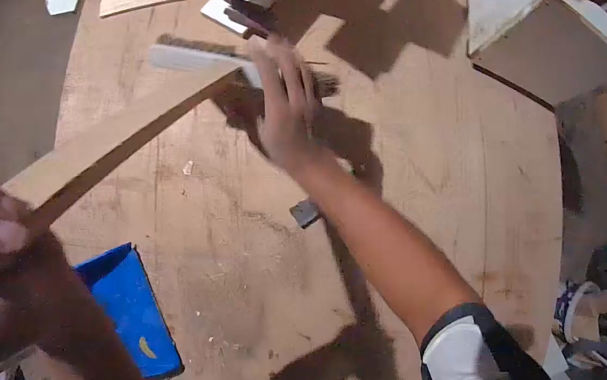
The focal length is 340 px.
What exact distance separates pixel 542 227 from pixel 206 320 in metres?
0.80

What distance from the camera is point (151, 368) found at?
54.3 centimetres

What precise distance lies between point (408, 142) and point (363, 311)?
0.34 m

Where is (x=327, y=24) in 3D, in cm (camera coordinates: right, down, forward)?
(5.6, -34.5, 64.2)

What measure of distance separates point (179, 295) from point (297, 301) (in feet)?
0.72

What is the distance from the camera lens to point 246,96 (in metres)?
0.42

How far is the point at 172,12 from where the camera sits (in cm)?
60.0

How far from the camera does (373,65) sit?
0.65 m

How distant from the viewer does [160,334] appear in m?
0.56

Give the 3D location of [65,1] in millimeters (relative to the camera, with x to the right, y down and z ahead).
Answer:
(-566, -452, 557)

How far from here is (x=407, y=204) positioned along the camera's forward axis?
0.64 metres

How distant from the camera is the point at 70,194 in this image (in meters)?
0.15

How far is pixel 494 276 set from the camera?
0.67 meters

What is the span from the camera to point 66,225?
549 millimetres

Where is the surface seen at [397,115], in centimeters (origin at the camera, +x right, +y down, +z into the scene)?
(19.2, -14.8, 65.0)

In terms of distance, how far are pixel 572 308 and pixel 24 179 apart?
1.82 m
